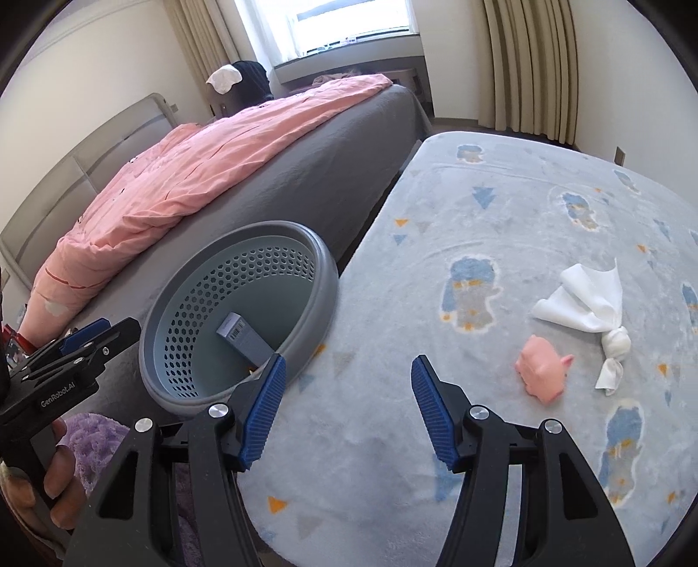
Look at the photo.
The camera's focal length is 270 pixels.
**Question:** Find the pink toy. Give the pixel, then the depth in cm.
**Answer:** (543, 371), 13.4 centimeters

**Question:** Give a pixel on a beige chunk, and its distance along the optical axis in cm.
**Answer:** not in the image

